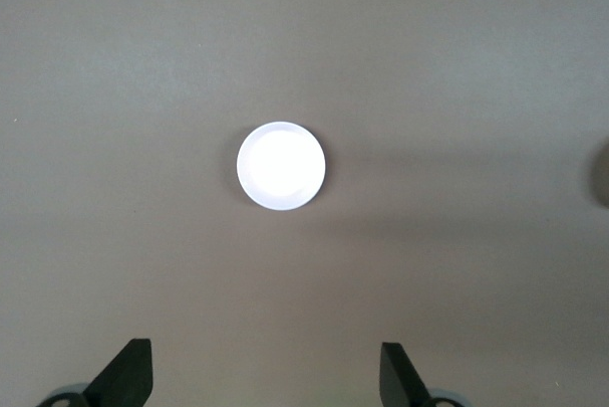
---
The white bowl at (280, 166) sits 565 mm from the camera.
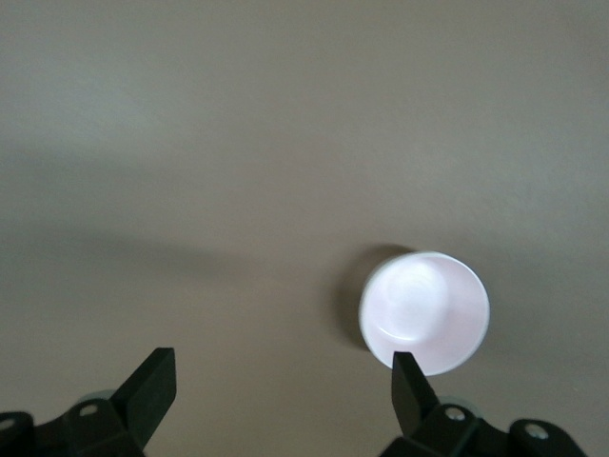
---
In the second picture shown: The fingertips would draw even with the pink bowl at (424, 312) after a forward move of 212 mm.
